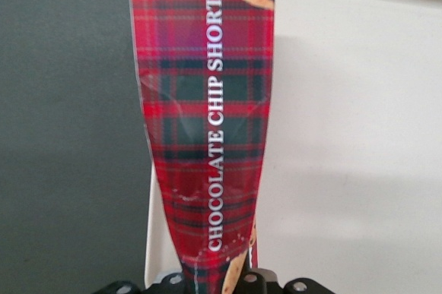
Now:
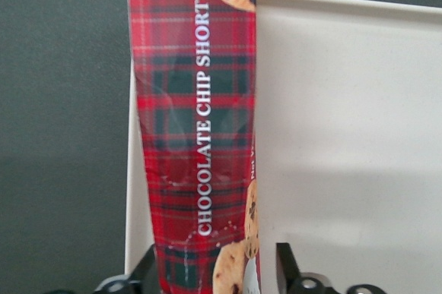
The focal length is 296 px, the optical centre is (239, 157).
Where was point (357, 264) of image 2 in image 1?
[343, 201]
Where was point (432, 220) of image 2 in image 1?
[407, 166]
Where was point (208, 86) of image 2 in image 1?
moved
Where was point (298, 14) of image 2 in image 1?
out of view
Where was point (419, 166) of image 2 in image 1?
[398, 120]
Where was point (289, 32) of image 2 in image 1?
[294, 1]
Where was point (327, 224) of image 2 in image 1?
[320, 165]
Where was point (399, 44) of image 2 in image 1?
[386, 15]
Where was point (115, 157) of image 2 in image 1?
hidden
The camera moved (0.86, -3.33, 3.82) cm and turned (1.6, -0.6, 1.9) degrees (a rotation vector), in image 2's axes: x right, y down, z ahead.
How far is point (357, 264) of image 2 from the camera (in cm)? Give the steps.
Same point in image 1: (343, 201)
Lens distortion: small
With the camera's turn undone = (343, 201) rotated by (-1.6, 0.6, -1.9) degrees = (349, 206)
Shift in y = 206 - 264 = -58 px
Pixels from centre = 206 - 157 = 49 px
Depth = (focal length * move down - pixels from centre * move ahead) / shift = (296 * (-3.33) - 49 * 3.82) / (-58) = (-985.68 - 187.18) / (-58) = -1172.86 / (-58) = 20.2 cm
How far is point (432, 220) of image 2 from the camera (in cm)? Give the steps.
Same point in image 1: (407, 166)
Lens distortion: small
With the camera's turn undone = (407, 166) rotated by (-1.6, 0.6, -1.9) degrees = (412, 169)
Shift in y = 169 - 220 = -51 px
Pixels from centre = 169 - 157 = 12 px
Depth = (focal length * move down - pixels from centre * move ahead) / shift = (296 * (-3.33) - 12 * 3.82) / (-51) = (-985.68 - 45.84) / (-51) = -1031.52 / (-51) = 20.2 cm
